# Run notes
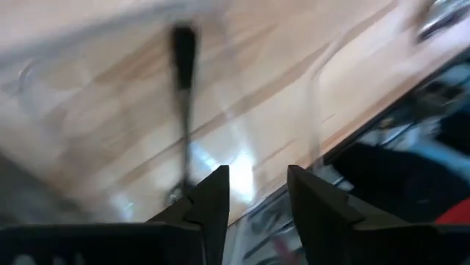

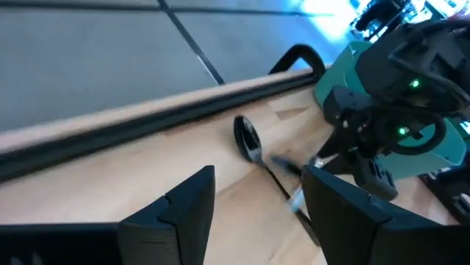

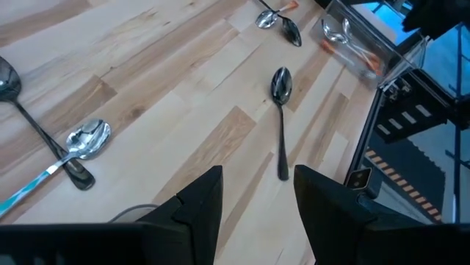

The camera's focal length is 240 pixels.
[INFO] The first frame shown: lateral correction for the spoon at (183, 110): left
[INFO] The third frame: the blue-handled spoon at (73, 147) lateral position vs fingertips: 0.199m left
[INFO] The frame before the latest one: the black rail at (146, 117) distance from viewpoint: 0.271m
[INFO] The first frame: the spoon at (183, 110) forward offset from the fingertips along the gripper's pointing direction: 0.102m
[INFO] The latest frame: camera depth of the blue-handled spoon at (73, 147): 0.271m
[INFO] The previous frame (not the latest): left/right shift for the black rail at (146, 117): 0.114m left
